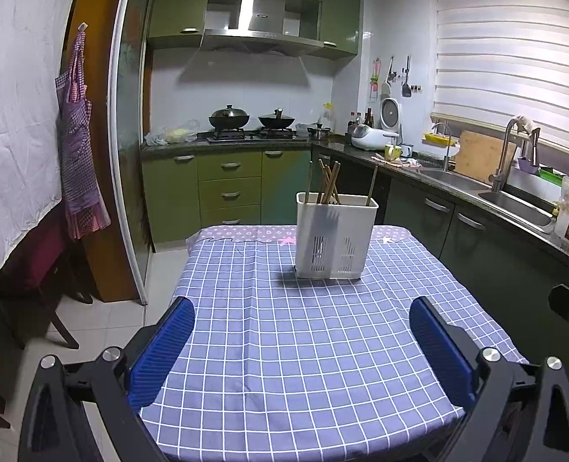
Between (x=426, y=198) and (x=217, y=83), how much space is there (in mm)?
1893

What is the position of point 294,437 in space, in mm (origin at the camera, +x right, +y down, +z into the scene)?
(7, 231, 226)

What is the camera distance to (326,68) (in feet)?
7.240

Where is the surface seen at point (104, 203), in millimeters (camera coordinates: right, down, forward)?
(-916, -136, 1096)

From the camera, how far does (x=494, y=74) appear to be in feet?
3.137

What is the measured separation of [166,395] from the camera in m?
0.259

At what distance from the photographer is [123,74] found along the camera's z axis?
3.425 feet

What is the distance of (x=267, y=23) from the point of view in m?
1.598

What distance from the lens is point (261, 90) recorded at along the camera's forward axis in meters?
2.111

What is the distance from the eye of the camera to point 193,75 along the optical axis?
6.048 feet

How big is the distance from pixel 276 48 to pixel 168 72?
927 millimetres

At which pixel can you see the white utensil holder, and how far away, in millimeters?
(336, 242), 471 millimeters

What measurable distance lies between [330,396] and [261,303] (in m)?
0.205

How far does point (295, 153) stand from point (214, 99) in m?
0.884

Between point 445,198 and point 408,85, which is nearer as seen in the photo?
point 445,198

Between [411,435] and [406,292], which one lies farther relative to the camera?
[406,292]

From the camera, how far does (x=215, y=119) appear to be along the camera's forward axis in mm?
1800

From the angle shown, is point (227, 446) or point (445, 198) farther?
point (445, 198)
